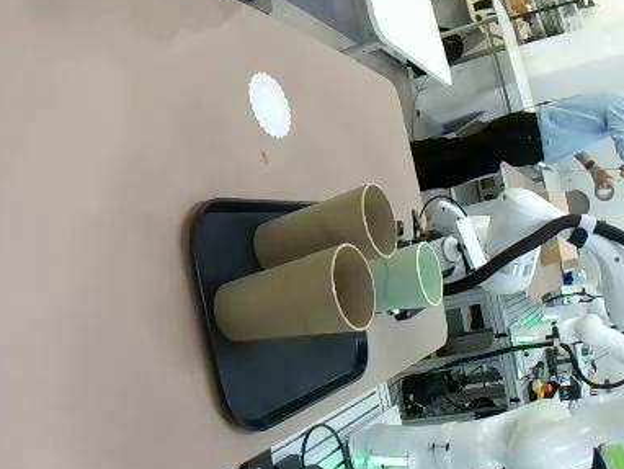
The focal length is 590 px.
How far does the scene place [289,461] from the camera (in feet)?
2.95

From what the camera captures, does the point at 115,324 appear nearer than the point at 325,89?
Yes

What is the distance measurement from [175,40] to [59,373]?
41.0 centimetres

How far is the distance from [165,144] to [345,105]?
0.48 m

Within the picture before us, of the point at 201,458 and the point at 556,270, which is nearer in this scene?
the point at 201,458

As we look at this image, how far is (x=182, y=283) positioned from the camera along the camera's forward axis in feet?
1.98

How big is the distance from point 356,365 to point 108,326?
1.470 ft

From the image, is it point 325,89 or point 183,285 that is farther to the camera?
point 325,89

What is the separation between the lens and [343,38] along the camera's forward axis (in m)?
3.23

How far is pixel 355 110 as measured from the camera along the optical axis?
106.9 cm

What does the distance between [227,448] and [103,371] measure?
17.7 cm

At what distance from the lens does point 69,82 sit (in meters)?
0.52

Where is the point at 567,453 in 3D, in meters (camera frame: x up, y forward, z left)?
(-0.368, 0.880, -0.428)

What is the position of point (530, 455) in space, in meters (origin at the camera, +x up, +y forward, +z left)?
(-0.376, 0.909, -0.370)

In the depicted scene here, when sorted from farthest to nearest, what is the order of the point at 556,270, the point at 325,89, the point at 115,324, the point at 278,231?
the point at 556,270
the point at 325,89
the point at 278,231
the point at 115,324

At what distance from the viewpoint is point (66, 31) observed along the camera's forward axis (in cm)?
52.7

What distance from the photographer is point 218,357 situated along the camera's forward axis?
0.61 meters

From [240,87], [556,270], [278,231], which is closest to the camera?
[278,231]

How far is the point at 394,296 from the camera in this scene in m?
0.77

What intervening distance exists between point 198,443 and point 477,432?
64.4 centimetres

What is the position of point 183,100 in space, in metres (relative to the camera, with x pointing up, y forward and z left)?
(0.156, 0.665, 0.151)

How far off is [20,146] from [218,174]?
0.875ft

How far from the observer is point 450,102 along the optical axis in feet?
13.18
